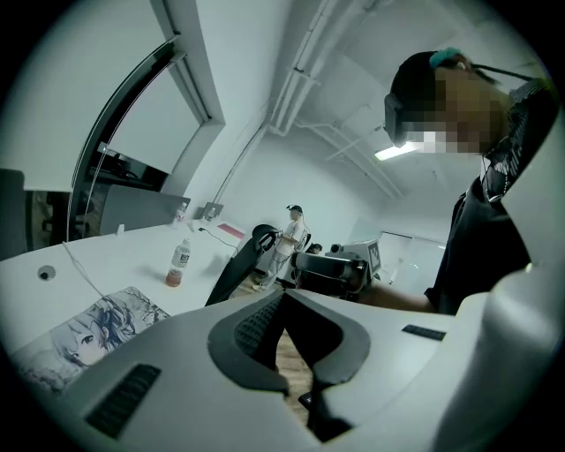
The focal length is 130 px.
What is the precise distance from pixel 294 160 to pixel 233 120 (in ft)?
5.593

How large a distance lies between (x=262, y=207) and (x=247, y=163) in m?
0.926

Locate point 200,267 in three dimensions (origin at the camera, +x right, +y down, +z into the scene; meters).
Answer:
(-0.475, 0.238, 0.681)

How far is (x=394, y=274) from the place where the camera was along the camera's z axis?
2423mm

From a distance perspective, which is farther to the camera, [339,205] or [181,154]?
[339,205]

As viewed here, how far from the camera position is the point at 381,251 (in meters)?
2.970

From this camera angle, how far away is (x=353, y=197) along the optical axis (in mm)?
3015

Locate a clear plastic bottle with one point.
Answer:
(178, 262)

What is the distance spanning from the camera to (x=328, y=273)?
199mm

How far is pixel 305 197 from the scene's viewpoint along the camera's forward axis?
9.034 ft

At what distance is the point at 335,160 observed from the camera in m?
2.797

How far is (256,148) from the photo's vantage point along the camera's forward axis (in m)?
2.408

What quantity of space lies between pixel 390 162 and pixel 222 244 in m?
3.590

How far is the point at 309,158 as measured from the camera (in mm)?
2664

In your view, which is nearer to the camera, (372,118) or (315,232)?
(372,118)

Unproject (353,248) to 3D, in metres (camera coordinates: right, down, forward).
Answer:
(0.141, 0.045, 0.246)

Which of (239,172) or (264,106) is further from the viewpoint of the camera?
(239,172)

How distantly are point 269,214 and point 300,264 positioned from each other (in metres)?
2.478
